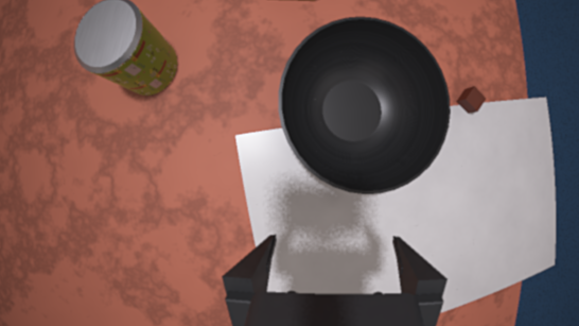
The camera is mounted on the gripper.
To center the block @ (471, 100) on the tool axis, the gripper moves 0.166 m to the right and 0.037 m up.
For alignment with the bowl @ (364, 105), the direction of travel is right.
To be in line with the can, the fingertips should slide 0.161 m to the left.
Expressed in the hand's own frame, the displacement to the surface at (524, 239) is 0.282 m to the right, 0.157 m down and 0.200 m forward.
